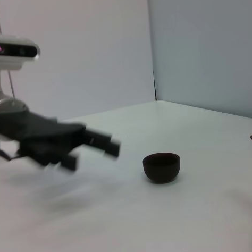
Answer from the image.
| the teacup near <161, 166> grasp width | 5 cm |
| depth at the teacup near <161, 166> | 42 cm |
